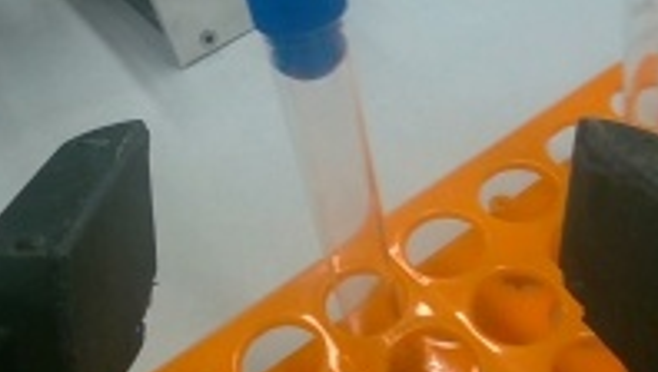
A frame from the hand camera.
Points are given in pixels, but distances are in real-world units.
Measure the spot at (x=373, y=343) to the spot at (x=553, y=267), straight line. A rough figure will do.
4 cm.

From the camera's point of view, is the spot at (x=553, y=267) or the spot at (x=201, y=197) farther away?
The spot at (x=201, y=197).

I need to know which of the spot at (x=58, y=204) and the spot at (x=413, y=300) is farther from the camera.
The spot at (x=413, y=300).

